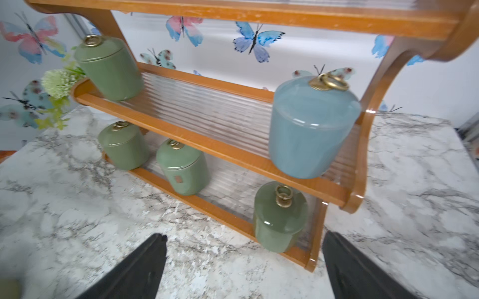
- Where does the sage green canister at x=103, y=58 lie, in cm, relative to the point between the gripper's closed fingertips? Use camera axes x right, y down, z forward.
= (-21.0, -17.7, 15.6)
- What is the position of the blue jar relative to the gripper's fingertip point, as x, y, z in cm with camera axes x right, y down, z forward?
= (5.7, -8.1, 4.3)
